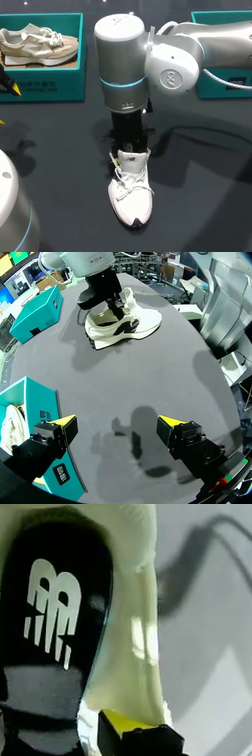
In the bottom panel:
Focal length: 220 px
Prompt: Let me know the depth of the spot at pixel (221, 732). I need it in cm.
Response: The depth is 26.3 cm.

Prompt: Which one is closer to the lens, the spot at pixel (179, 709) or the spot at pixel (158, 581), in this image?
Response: The closer one is the spot at pixel (158, 581).

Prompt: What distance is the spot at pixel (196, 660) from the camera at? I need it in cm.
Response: Roughly 21.0 cm from the viewpoint.

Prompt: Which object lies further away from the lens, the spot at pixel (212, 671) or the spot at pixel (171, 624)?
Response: The spot at pixel (212, 671), it's more distant.

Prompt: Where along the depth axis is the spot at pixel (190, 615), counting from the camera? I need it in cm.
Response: Roughly 19.6 cm from the viewpoint.

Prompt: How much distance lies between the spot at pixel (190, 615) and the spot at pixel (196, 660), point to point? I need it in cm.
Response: I get 4.5 cm.

